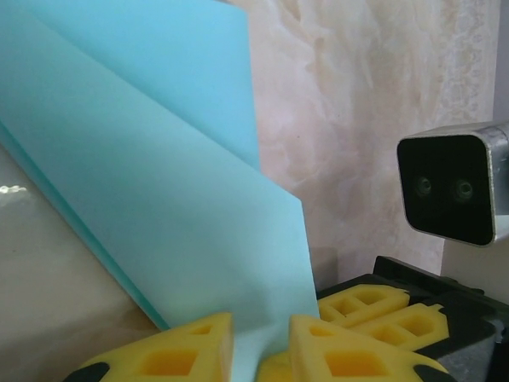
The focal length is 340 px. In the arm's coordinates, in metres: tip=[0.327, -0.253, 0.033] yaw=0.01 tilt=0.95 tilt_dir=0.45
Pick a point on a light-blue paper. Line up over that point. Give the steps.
Light-blue paper: pixel (146, 165)
Spot straight below the gripper: (214, 312)
Offset right in the picture ≈ -0.028 m
Offset up in the picture ≈ 0.045 m
Picture right, in the arm's axes = (cos(yaw), sin(yaw)) = (cos(0.01), sin(0.01)) = (1.000, 0.010)
Picture up, in the arm's axes = (-sin(yaw), cos(yaw)) = (-0.010, 1.000)
Move = offset right · picture right + offset up · picture up = -0.028 · (1.000, 0.010) + 0.045 · (-0.010, 1.000) = (-0.028, 0.045) m
Goal = tip + move = (0.327, -0.253) + (-0.028, 0.045) = (0.299, -0.208) m
Length of the move = √((-0.028)² + 0.045²) = 0.053 m
Lined up before moving (within 0.02 m)? 0.053 ≥ 0.02, so no
